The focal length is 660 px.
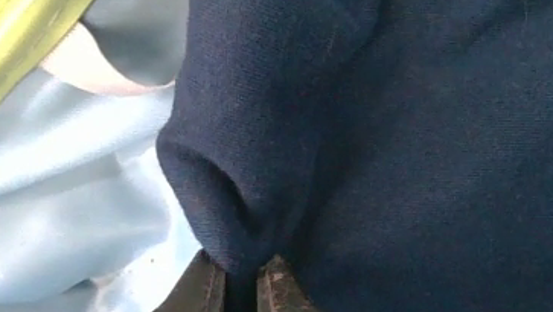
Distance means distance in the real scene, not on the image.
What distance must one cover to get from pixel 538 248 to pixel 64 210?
0.631ft

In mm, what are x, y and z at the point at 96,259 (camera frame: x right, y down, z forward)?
(-84, 48, 303)

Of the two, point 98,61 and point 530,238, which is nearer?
point 530,238

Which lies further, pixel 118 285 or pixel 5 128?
pixel 118 285

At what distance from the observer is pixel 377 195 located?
0.156m

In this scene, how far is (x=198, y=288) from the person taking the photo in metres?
0.115

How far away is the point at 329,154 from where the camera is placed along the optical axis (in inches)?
6.22

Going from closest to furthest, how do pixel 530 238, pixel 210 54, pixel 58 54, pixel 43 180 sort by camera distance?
pixel 210 54
pixel 530 238
pixel 58 54
pixel 43 180

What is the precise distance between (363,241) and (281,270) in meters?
0.029

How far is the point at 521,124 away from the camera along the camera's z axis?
16.4 cm

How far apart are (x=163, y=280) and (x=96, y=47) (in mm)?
133

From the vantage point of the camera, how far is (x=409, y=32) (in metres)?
0.169

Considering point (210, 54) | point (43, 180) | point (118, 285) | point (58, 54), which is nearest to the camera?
point (210, 54)

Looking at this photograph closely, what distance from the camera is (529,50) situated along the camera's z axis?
6.71 inches

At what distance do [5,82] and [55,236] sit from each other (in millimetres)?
87

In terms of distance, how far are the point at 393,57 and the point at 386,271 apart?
0.054 m

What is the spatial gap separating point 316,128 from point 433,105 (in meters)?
0.036

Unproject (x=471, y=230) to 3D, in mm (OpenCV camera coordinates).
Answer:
(46, 18, 157)

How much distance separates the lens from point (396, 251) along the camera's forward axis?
0.152 m

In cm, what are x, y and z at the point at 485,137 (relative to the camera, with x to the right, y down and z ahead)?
(5.1, -0.4, 16.3)

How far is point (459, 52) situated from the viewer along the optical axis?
0.559 ft

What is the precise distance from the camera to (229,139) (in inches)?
5.05

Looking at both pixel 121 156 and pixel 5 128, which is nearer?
pixel 5 128
